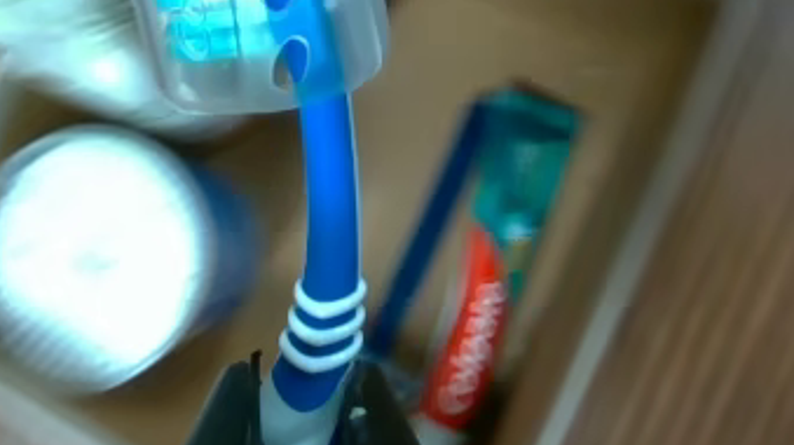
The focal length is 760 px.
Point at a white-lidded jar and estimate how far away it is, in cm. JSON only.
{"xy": [85, 258], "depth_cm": 23.7}
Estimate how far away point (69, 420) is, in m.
0.22
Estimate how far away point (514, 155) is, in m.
0.29
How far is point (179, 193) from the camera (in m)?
0.23
